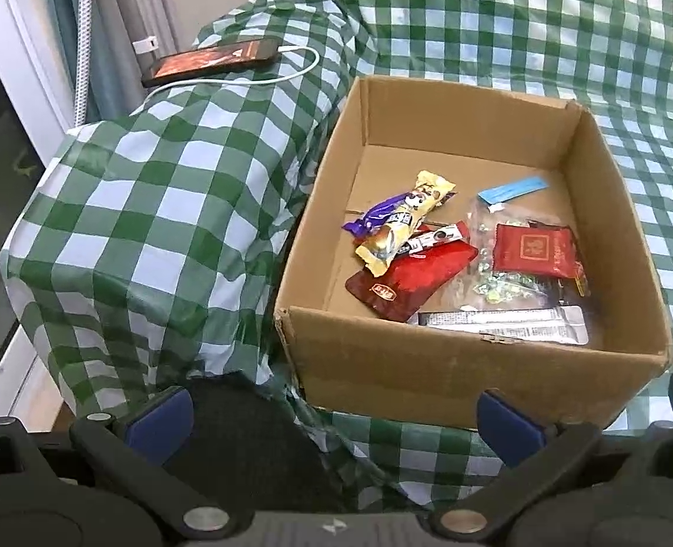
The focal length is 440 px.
Seen from the camera, of the yellow bar @ column 408, row 222 and the blue strip @ column 513, row 186 the further one is the blue strip.
Seen from the camera, of the square red packet @ column 534, row 249 and the phone @ column 207, row 60 the further one is the phone.
Seen from the camera, of the open cardboard box @ column 468, row 368 and the surface at column 459, row 119 the further one is the surface at column 459, row 119.
Seen from the camera, of the surface at column 203, row 362 and the long red pouch @ column 414, row 275 the further one is the long red pouch @ column 414, row 275.
Seen from the camera, of the surface at column 610, row 187 and the surface at column 607, row 89 the further one is the surface at column 607, row 89.
Seen from the camera, of the surface at column 449, row 324 and the surface at column 458, row 357 the further one is the surface at column 449, row 324.
The camera is separated from the surface at column 53, row 153 by 90.5 cm.
